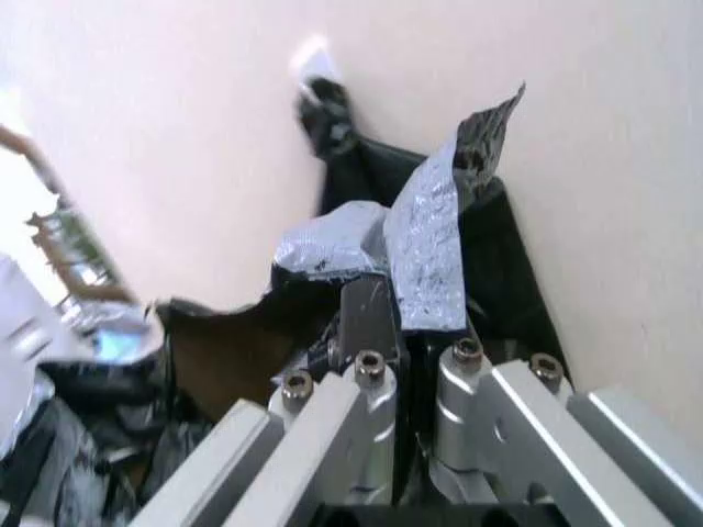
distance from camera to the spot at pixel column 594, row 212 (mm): 380
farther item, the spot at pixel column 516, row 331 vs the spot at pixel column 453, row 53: spot at pixel column 516, row 331
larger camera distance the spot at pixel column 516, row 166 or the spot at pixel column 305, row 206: spot at pixel column 305, row 206
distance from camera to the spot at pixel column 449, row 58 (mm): 371
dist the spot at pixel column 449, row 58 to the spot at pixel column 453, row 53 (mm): 5
